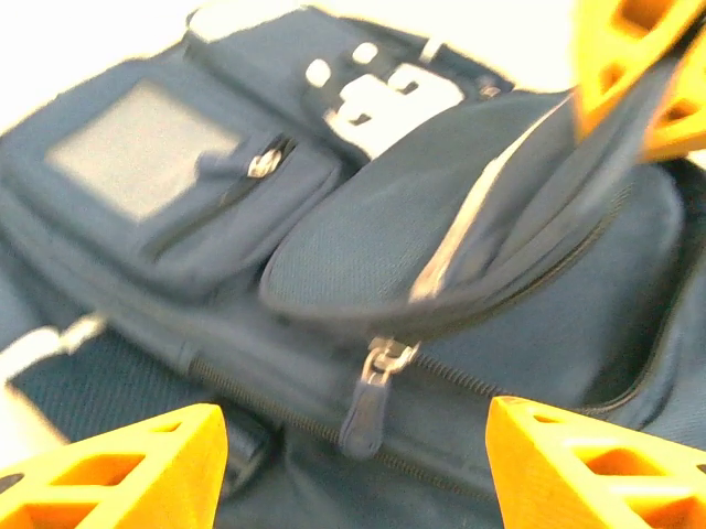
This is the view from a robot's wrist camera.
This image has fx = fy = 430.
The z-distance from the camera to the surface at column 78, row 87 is 26 centimetres.
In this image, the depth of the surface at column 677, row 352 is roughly 15 centimetres.
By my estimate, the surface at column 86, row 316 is 20 centimetres from the camera.
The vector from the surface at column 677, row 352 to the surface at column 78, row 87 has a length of 33 centimetres.
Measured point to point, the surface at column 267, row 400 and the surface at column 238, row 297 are 5 centimetres apart.
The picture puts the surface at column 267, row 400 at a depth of 16 centimetres.
